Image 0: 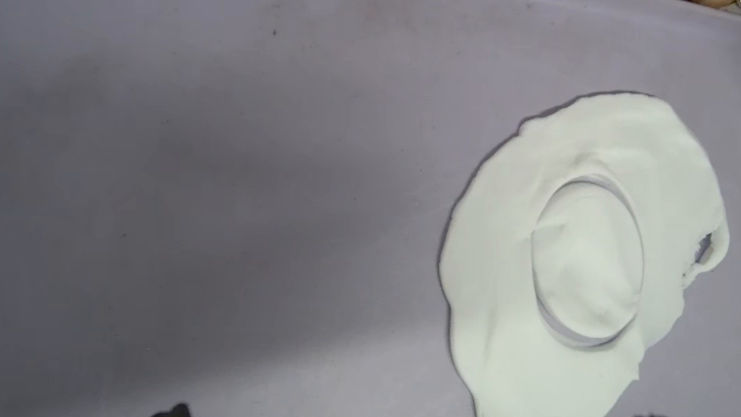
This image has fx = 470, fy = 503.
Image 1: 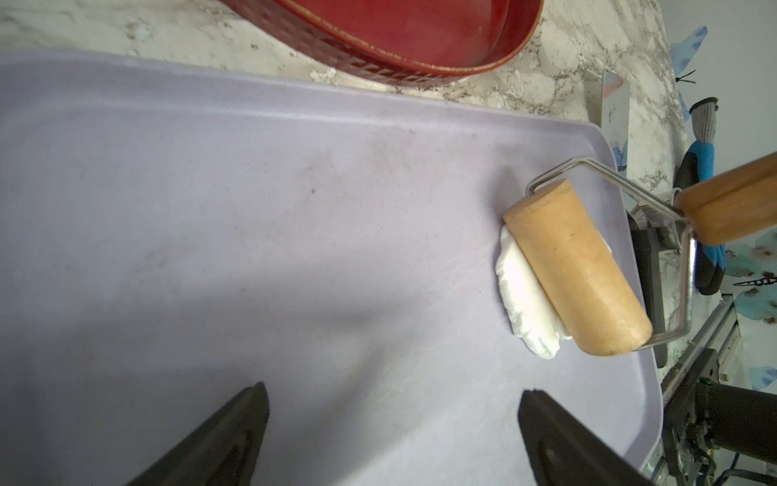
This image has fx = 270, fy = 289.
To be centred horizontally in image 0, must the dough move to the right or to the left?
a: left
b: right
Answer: a
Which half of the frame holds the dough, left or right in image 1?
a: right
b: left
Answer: a
